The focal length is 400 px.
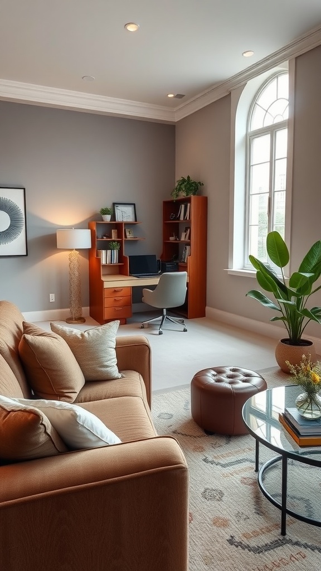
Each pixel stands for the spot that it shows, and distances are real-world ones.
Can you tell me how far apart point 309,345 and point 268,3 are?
114 inches

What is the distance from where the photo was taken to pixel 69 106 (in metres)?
5.50

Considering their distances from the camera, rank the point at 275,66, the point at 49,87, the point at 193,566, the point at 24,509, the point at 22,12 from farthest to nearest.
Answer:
the point at 49,87 → the point at 275,66 → the point at 22,12 → the point at 193,566 → the point at 24,509

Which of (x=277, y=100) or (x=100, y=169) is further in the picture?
(x=100, y=169)

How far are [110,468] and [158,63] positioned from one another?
4.51 metres

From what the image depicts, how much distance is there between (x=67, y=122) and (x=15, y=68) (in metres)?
1.08

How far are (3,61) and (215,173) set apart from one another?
9.46ft

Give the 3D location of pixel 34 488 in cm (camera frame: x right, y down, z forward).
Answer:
(-32, 52, 104)

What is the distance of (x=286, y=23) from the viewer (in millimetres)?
3646

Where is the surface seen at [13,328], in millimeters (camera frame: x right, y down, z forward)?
(-749, 220, 2055)

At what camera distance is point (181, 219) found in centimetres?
605

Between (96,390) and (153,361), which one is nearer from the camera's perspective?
(96,390)

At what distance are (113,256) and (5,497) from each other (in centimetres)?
485

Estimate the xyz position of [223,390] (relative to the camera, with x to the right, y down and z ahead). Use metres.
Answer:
(0.37, 0.61, 2.35)

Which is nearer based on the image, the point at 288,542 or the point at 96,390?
the point at 288,542

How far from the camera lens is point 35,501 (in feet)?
3.33

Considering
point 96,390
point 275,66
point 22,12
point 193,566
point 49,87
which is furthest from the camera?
point 49,87

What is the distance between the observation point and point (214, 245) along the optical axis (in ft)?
18.7

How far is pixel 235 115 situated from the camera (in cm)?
506

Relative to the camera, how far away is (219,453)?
89.4 inches

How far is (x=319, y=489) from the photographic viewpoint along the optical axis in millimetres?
1939

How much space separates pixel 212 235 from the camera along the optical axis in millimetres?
5746

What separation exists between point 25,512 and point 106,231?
17.0 ft
